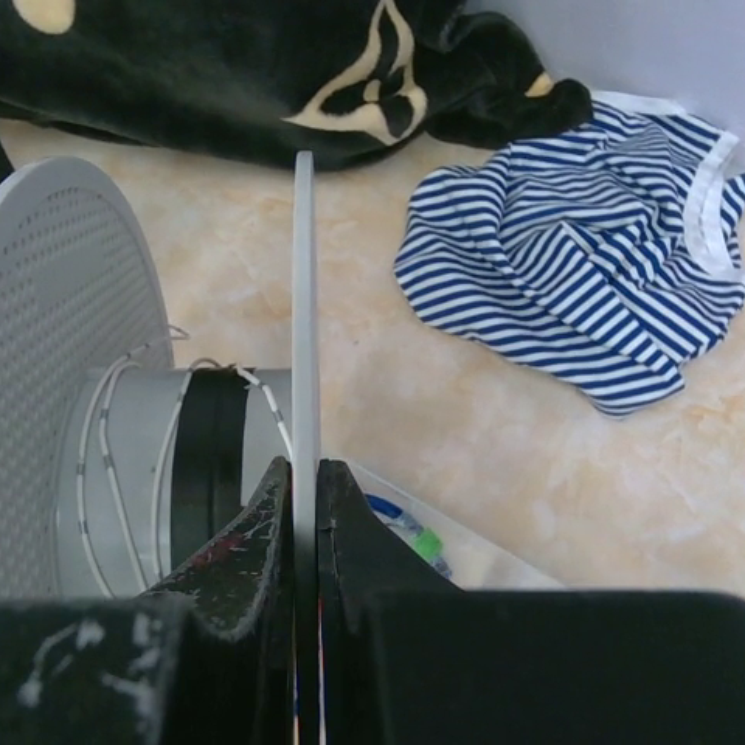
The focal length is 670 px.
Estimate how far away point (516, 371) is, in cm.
47.5
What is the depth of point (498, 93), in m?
0.51
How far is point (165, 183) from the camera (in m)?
0.56
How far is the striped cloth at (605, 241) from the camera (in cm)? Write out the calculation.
Actual span ~ 21.5 cm
Endpoints: (457, 166), (739, 309)
Span in the image = sqrt((739 - 457)**2 + (309 - 166)**2) = 316 px
Distance from the camera = focal length * actual span / span in the image = 670 * 21.5 / 316 = 45.6 cm
